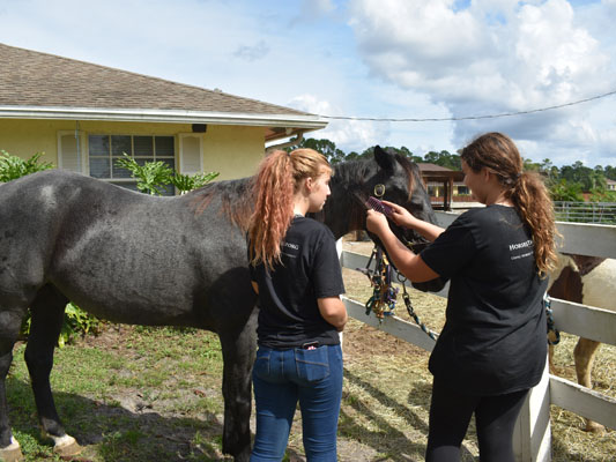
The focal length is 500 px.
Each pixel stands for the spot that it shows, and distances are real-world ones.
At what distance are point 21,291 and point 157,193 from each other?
3.85 meters

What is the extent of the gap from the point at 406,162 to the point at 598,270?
2.03 m

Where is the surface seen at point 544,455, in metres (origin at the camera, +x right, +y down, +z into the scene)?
(1.42, 1.35, 2.97)

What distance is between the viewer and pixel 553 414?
3.93m

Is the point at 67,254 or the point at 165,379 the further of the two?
the point at 165,379

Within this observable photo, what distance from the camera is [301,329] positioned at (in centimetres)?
196

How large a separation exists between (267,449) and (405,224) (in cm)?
122

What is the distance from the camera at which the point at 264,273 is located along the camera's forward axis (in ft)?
6.58

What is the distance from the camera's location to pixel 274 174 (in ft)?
6.49

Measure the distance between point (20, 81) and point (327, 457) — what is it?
364 inches

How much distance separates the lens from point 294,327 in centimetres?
196

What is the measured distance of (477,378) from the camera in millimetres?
1920

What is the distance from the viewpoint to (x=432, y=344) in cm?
387

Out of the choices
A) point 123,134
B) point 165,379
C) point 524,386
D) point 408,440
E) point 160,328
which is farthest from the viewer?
point 123,134

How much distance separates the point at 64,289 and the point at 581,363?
3783mm

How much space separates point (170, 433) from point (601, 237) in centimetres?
322

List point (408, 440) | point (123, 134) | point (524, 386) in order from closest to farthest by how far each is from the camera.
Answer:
point (524, 386) < point (408, 440) < point (123, 134)

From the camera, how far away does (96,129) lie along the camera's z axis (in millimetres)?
8473

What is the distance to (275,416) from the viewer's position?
2020 millimetres

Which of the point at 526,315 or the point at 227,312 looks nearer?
the point at 526,315

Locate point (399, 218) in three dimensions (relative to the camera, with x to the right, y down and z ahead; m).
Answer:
(0.46, -0.06, 2.49)

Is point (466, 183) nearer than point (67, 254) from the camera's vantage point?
Yes

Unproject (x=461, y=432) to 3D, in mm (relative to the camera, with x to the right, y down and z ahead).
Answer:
(646, 848, 2080)
